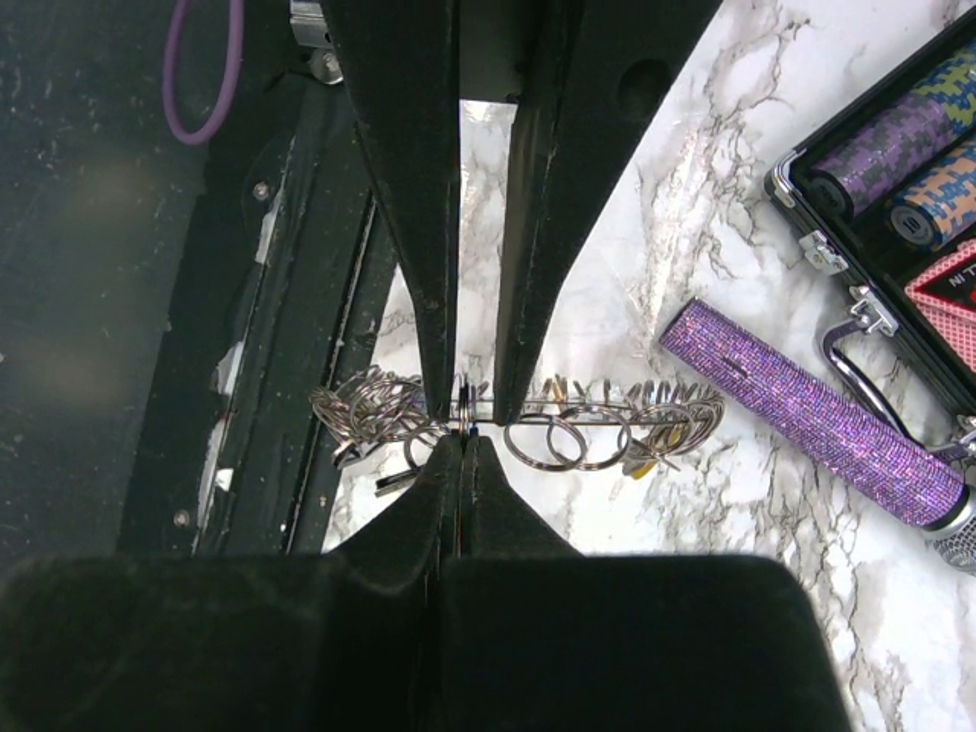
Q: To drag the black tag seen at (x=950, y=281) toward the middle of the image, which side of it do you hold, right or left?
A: left
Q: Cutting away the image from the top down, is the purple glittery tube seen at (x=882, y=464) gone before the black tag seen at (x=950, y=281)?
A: no
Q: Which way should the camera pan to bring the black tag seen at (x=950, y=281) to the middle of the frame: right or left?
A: right
